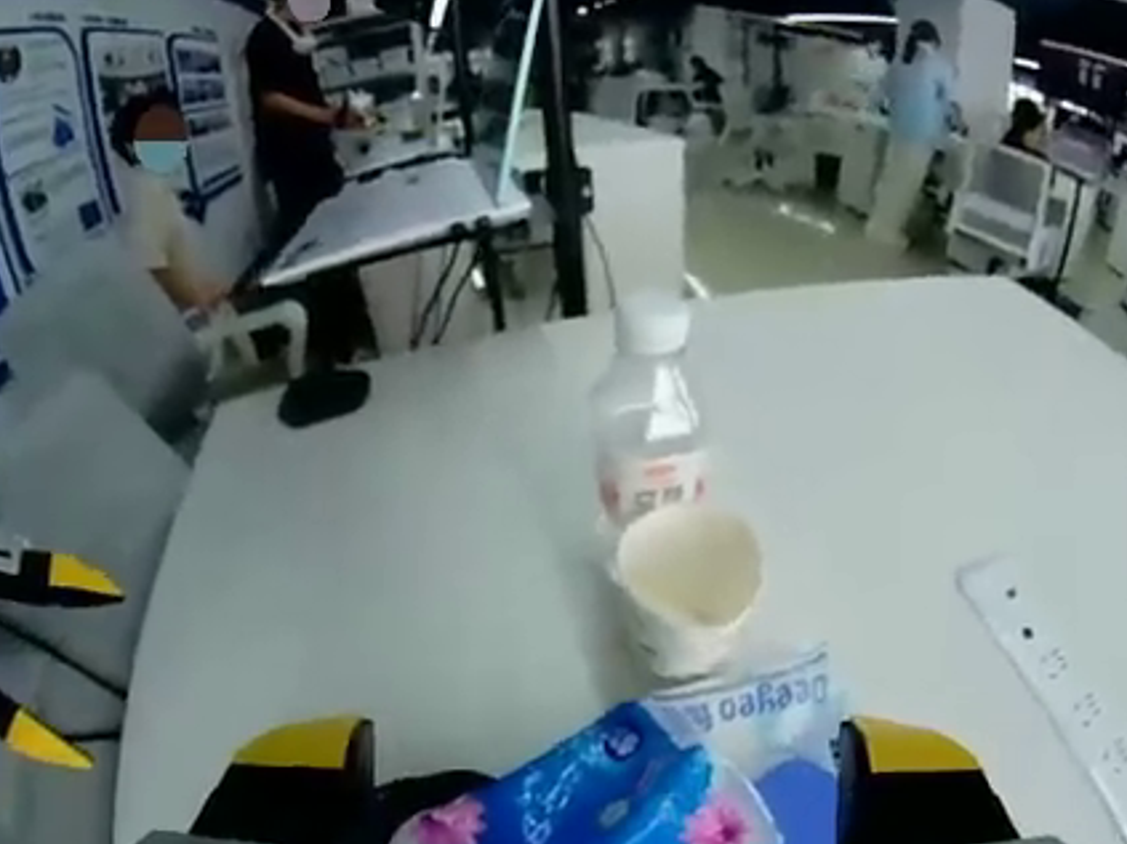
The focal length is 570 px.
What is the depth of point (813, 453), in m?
0.426
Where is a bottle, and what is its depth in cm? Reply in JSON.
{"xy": [648, 424], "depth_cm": 25.6}
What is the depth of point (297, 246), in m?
0.516
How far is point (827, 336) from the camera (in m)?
0.572
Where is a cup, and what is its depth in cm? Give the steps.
Pixel: (688, 563)
Endpoints: (622, 591), (757, 591)
Size in pixels = 757 - 622 = 135 px
Real size: about 6.0 cm
Depth = focal length * real size / size in pixels = 570 * 6.0 / 135 = 25.3 cm
